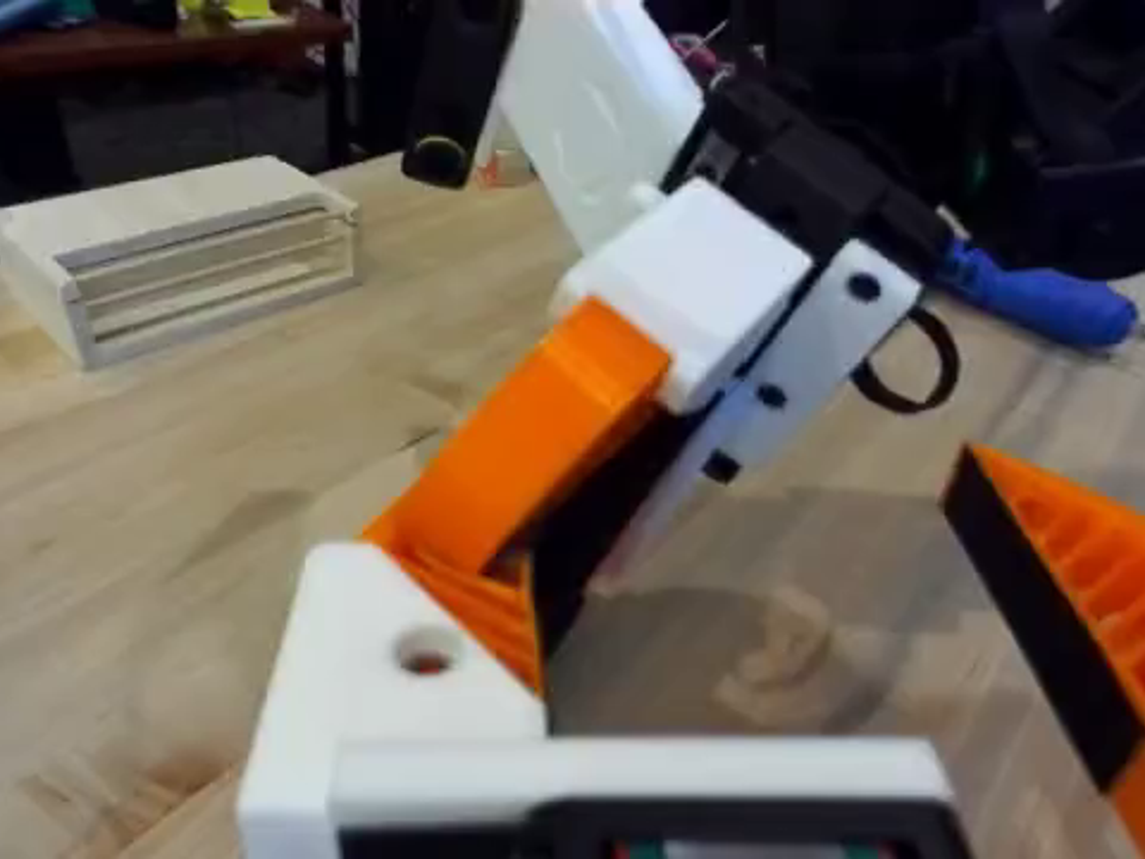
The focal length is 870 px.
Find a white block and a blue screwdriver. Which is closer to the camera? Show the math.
White block: at (175, 239), depth ≈ 50.6 cm
Blue screwdriver: at (1031, 297), depth ≈ 60.1 cm
Comparison: 50.6 < 60.1
Closer to the camera: white block
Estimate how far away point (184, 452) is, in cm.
42.9
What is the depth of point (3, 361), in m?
0.474
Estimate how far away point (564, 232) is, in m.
0.675
